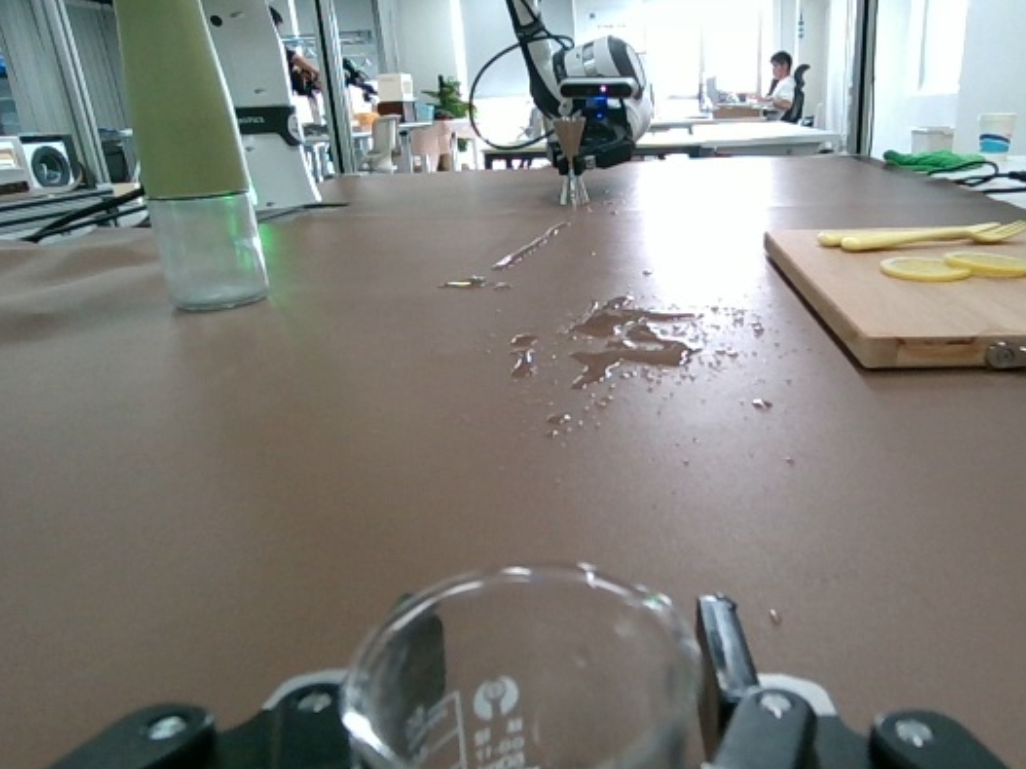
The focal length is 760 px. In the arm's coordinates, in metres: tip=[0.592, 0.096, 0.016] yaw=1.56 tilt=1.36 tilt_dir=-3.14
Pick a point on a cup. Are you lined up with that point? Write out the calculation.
Cup: at (522, 692)
Spot straight below the gripper: (570, 633)
Gap right in the picture ≈ -0.010 m
Gap up in the picture ≈ -0.010 m
Picture right, in the arm's axes = (cos(yaw), sin(yaw)) = (cos(1.56), sin(1.56)) = (0.011, 1.000)
Picture up, in the arm's axes = (-sin(yaw), cos(yaw)) = (-1.000, 0.011)
Move = gap right × picture right + gap up × picture up = -0.010 × (0.011, 1.000) + (-0.010) × (-1.000, 0.011) = (0.010, -0.010) m
Goal = tip + move = (0.592, 0.096) + (0.010, -0.010) = (0.602, 0.086) m
Length of the move = √(0.010² + (-0.010)²) = 0.014 m
Lined up (within 0.02 m)? 0.014 < 0.02, so yes
